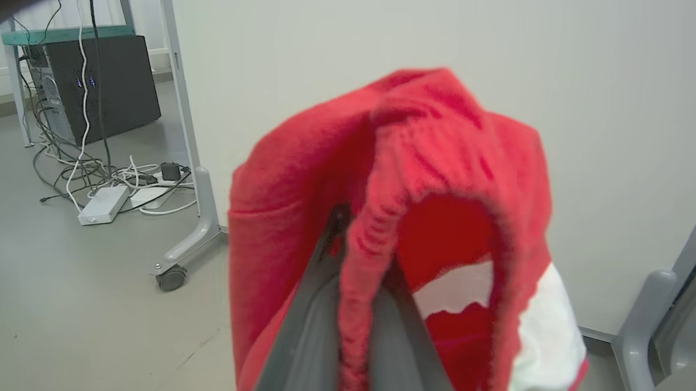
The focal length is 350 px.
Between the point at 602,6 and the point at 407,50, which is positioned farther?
the point at 407,50

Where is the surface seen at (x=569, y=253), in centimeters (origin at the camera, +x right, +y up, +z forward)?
(38.3, -10.0, 57.6)

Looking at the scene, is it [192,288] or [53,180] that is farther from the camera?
[53,180]

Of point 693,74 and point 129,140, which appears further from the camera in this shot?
point 129,140

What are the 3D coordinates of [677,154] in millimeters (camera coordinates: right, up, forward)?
(464, 58, 455)

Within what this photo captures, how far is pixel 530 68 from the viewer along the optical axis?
0.487 meters

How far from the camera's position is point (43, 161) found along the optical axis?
1498 mm

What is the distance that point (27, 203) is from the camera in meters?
1.185

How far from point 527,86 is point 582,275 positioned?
1.140 ft

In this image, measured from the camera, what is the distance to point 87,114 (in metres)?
1.624

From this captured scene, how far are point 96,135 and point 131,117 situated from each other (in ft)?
0.849

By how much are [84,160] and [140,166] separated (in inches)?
9.72

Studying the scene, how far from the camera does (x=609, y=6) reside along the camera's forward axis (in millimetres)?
420

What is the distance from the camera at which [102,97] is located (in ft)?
5.636

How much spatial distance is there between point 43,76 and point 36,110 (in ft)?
0.851

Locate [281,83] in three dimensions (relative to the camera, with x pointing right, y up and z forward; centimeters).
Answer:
(-12.7, 21.5, 66.4)

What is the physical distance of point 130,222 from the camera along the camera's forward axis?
1075 mm

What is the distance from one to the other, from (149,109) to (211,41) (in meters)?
1.615

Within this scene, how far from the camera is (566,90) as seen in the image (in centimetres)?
48.0

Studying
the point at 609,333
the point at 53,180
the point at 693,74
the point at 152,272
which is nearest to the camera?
the point at 693,74

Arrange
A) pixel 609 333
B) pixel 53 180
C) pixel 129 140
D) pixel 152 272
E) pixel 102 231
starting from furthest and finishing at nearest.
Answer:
1. pixel 129 140
2. pixel 53 180
3. pixel 102 231
4. pixel 152 272
5. pixel 609 333

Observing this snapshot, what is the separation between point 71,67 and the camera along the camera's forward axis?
1.507m

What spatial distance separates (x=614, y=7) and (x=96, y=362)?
1.019 m
